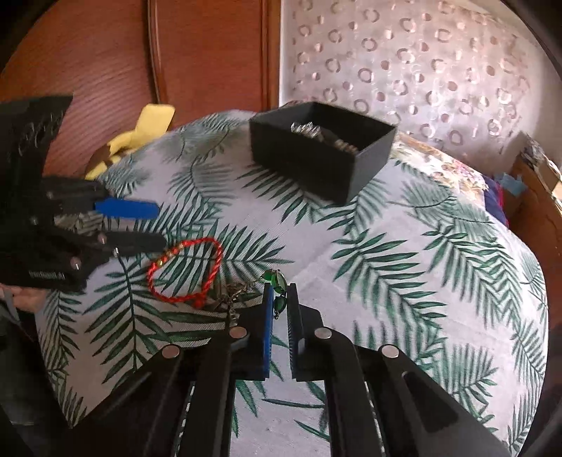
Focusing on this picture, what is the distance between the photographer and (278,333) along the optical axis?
4.85 inches

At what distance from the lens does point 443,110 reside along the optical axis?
3.955 ft

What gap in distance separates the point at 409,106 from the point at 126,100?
2.018m

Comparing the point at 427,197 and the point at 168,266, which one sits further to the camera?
the point at 427,197

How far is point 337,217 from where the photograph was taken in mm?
187

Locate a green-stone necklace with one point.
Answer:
(276,281)

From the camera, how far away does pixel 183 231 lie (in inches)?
6.96

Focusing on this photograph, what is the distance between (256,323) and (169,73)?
988 mm

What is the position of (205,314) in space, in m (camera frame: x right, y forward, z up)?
(-0.049, 0.130, -0.051)

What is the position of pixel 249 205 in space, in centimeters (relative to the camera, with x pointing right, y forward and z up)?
(-2.8, 19.8, 2.9)

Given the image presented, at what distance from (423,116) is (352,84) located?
701 millimetres

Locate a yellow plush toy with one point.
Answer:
(141, 133)

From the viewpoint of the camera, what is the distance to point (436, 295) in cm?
13.4

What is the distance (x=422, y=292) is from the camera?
0.136m

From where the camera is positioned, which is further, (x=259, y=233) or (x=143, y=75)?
(x=143, y=75)

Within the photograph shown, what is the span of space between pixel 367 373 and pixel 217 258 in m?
0.127

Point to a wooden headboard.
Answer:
[105,70]

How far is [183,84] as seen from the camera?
70.3 cm

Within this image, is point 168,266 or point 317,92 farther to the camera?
point 317,92

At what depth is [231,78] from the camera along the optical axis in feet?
2.937
